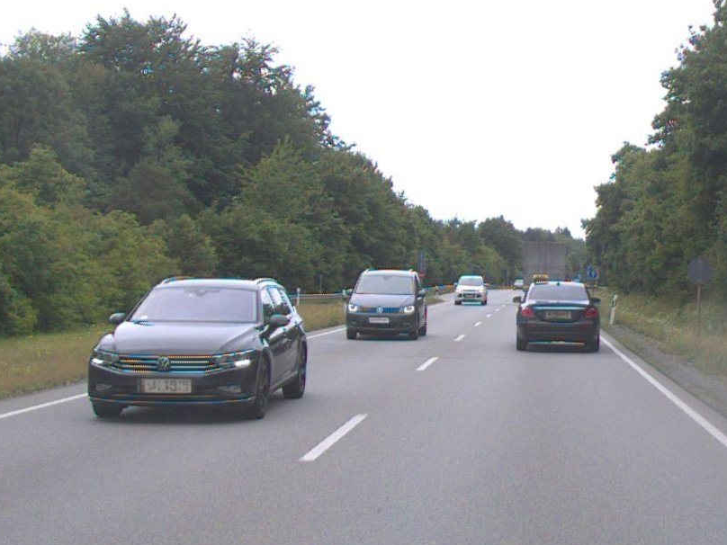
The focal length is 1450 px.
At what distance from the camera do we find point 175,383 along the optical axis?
55.1 feet

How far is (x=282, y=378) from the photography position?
17.3 metres

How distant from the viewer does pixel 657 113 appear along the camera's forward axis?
232 feet

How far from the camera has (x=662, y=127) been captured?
7023 centimetres

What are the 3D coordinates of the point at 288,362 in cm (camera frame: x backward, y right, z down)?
(-1759, -88, 103)

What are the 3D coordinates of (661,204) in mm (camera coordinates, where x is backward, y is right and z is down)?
(-66778, 13863, -3053)

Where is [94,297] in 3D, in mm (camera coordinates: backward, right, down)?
(-52824, -9308, 822)

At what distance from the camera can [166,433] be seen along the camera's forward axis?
47.7ft

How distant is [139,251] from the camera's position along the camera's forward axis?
2776 inches

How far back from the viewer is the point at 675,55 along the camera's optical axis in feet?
151

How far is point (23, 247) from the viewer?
4797 centimetres

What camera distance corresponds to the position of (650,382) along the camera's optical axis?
21.4 meters
